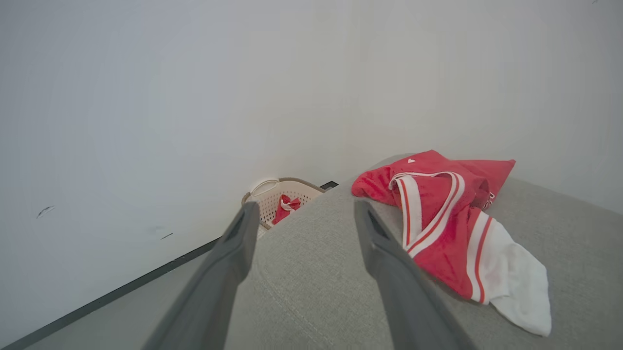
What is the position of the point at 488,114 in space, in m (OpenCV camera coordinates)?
(0.466, -0.187, 0.610)

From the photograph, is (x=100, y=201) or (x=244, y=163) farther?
(x=244, y=163)

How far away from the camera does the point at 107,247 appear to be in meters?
0.52

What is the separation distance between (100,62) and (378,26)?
72.1 cm

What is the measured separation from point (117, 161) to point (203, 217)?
0.867 ft

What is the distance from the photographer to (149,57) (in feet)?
1.48

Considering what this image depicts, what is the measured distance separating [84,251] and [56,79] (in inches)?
13.71

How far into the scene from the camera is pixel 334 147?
102.1 cm

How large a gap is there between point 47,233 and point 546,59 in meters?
1.09

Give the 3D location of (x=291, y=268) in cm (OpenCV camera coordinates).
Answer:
(-2.3, 9.9, 28.0)

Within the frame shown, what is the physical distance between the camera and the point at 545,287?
0.731 feet

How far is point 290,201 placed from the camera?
87.9 centimetres

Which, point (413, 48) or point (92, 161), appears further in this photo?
point (413, 48)

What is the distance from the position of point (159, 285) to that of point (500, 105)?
1.01 meters

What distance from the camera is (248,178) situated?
74.7cm

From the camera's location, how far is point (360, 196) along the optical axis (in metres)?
0.40

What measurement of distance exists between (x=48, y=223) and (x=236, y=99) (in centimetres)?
46.7

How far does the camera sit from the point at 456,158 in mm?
703

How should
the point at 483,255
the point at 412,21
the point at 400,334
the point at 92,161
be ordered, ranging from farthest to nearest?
the point at 412,21 > the point at 92,161 > the point at 483,255 > the point at 400,334

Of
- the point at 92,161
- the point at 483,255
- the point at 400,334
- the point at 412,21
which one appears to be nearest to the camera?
the point at 400,334

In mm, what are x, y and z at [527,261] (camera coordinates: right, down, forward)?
(229, 80, 240)

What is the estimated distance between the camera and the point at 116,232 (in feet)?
1.73
